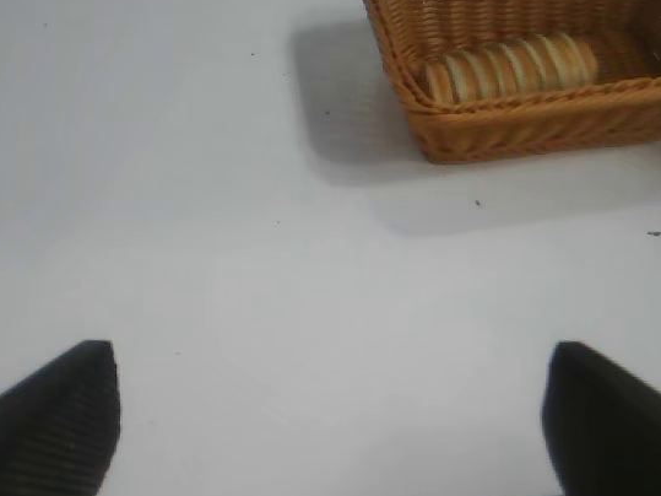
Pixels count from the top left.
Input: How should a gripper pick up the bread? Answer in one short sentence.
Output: Grip it gently across its narrow width so it isn't crushed.
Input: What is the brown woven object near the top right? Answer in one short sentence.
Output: It is a wicker-style basket.
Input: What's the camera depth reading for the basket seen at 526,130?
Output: The depth of the basket seen at 526,130 is 0.404 meters.
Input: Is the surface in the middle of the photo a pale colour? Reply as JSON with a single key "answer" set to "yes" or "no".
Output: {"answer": "yes"}
